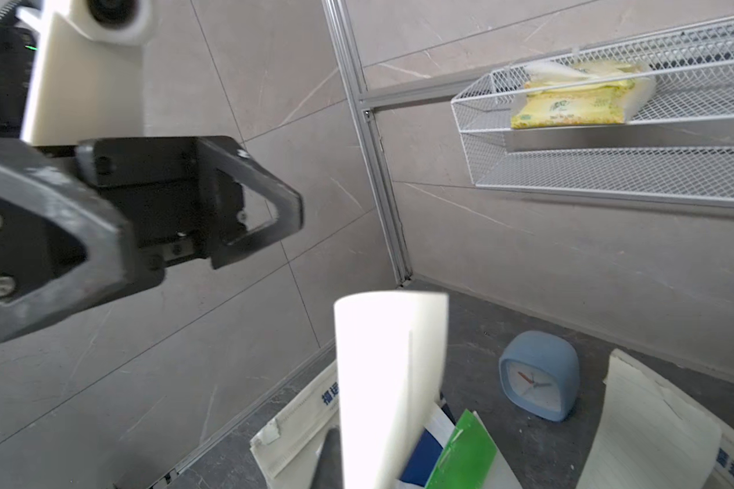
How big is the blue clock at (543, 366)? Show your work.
Real size: about 11.0 cm
Edges: (523, 408), (559, 337)
Size in the image = sqrt((559 - 523)^2 + (408 - 337)^2) = 80 px
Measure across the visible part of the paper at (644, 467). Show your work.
Real size: about 7.7 cm
Edges: (590, 453), (702, 484)
Size in the image = sqrt((702 - 590)^2 + (484 - 453)^2) = 116 px
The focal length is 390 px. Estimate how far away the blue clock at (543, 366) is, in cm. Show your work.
Distance from the camera = focal length * real size / size in the image = 390 * 11.0 / 80 = 53.6 cm
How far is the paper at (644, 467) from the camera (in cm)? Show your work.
Distance from the camera = focal length * real size / size in the image = 390 * 7.7 / 116 = 25.9 cm
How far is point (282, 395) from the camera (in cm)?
75.0
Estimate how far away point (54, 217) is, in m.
0.115
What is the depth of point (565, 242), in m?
0.653
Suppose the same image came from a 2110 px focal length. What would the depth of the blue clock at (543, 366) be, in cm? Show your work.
Distance from the camera = focal length * real size / size in the image = 2110 * 11.0 / 80 = 290.1 cm
